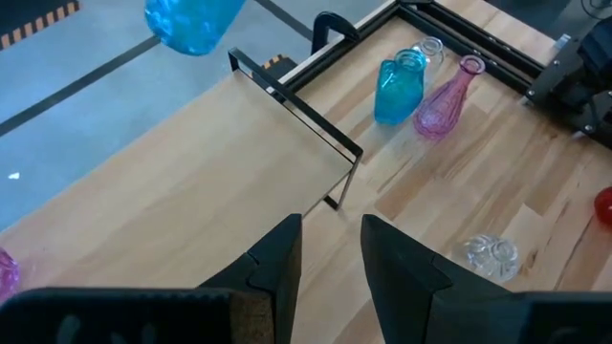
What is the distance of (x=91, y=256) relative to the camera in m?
0.29

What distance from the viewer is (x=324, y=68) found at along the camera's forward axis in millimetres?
595

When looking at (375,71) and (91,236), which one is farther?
(375,71)

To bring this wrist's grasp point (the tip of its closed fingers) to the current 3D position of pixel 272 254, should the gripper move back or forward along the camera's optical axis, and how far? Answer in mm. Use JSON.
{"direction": "back", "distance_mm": 36}

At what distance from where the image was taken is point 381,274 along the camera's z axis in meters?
0.09

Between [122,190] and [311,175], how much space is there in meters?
0.20

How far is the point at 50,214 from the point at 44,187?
4.514 feet

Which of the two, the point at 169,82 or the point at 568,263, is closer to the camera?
the point at 568,263

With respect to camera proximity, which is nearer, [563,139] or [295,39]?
[563,139]

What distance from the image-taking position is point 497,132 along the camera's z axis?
1.801ft

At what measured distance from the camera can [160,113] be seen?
1.53 m

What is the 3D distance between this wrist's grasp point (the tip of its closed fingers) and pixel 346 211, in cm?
37.0

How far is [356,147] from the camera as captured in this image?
315mm

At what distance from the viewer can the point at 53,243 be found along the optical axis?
0.29m

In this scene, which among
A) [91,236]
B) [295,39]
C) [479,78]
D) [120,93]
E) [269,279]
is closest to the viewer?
[269,279]

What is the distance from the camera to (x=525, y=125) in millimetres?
558

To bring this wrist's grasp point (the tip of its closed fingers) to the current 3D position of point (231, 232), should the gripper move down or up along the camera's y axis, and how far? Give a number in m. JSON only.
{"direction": "down", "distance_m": 0.038}

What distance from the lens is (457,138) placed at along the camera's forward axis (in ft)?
1.77

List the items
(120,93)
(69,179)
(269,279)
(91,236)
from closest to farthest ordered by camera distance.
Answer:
(269,279) < (91,236) < (69,179) < (120,93)

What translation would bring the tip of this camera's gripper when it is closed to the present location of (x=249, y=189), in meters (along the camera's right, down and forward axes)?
(-0.072, -0.003, 0.217)

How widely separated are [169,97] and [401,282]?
1.71 meters

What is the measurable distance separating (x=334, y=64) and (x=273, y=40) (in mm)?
1365

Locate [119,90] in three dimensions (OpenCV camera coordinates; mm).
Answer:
(-964, -432, 1568)

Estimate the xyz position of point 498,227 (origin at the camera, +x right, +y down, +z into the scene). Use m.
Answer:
(0.293, 0.082, 0.472)

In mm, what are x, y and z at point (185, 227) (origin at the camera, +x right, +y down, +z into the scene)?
(-121, 53, 307)

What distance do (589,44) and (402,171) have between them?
341 millimetres

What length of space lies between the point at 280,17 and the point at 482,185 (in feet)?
5.81
